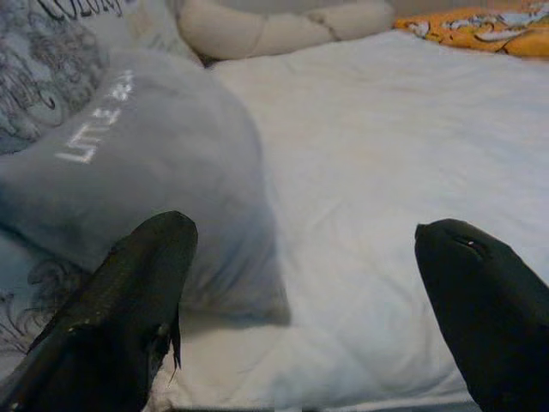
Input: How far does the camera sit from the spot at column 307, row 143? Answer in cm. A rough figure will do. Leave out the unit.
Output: 65
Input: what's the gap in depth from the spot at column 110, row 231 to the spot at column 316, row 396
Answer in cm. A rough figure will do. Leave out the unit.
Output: 7
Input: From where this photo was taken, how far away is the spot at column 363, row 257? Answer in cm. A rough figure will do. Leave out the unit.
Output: 41
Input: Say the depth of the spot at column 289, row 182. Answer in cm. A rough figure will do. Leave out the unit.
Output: 55
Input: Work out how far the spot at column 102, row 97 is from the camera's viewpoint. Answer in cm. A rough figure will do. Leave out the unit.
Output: 34
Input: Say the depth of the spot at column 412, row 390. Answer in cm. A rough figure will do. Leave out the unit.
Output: 34
